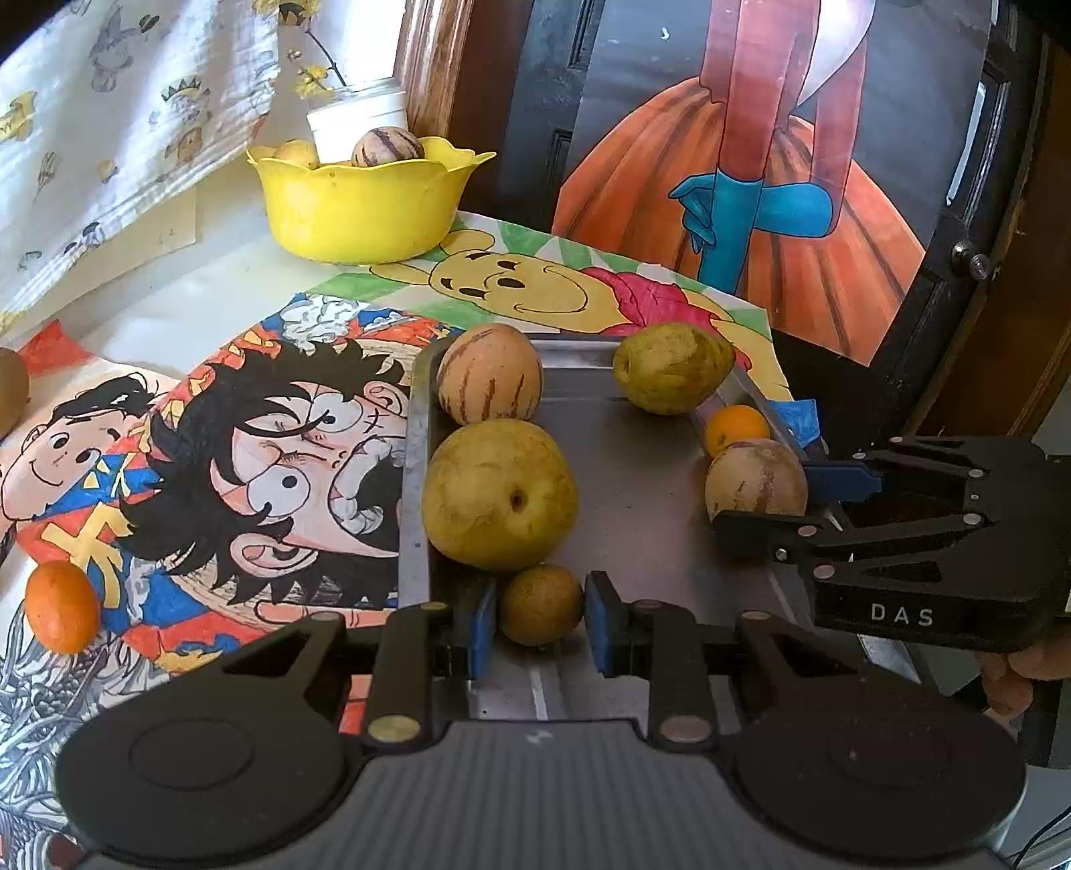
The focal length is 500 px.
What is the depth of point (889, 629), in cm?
11.0
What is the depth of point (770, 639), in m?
0.085
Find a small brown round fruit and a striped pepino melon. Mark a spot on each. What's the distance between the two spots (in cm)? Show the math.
Small brown round fruit: pixel (541, 604), depth ≈ 14.5 cm
Striped pepino melon: pixel (489, 373), depth ≈ 22.0 cm
Difference across the image ≈ 8.6 cm
Depth difference = 22.0 - 14.5 = 7.5 cm
Total distance = √(difference across the image² + depth difference²) = √(8.6² + 7.5²) = 11.4 cm
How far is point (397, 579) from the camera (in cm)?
17.3
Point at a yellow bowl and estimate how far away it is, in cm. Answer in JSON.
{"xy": [362, 208], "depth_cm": 31.5}
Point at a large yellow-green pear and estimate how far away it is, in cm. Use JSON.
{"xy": [499, 494], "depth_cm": 14.7}
